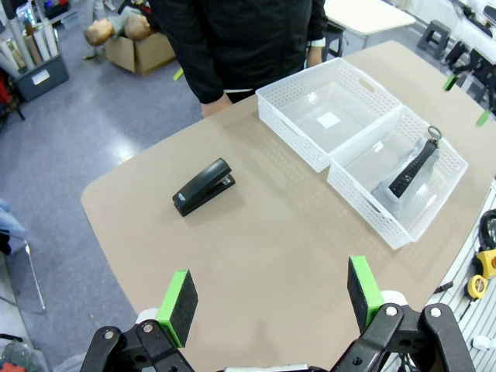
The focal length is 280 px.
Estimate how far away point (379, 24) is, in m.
0.998
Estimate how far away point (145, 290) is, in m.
0.421
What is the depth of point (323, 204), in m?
0.519
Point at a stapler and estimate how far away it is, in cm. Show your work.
Pixel: (203, 187)
Endpoints: (174, 206), (230, 168)
Size in the image = √((230 − 174)² + (206 − 168)²) = 68 px
Physical size ≈ 11.6 cm
Depth = focal length × physical size / size in the image = 280 × 11.6 / 68 = 47.8 cm
